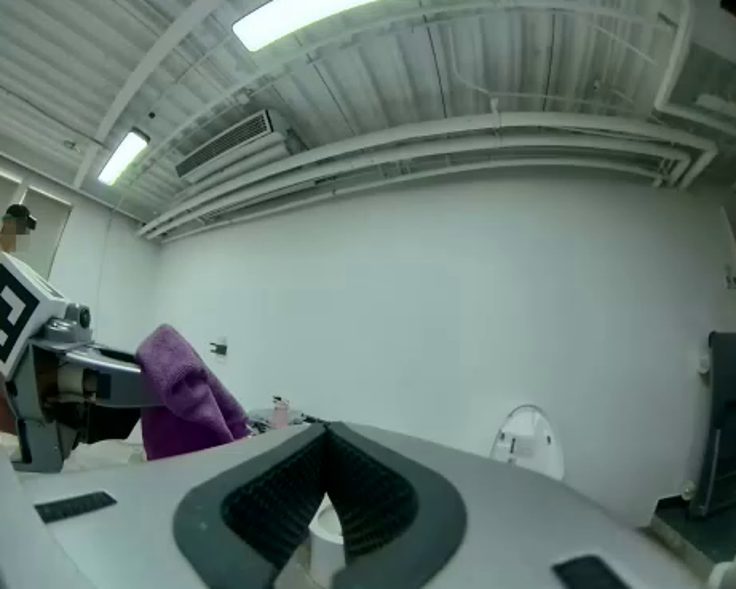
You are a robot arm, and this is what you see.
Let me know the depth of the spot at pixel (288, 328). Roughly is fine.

72 in

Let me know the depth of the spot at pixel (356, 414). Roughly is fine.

58 in

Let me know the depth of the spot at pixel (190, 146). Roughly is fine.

71 in

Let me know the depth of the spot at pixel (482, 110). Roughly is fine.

56 in

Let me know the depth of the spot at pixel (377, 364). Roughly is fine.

60 in

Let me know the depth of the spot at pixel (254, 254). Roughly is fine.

87 in

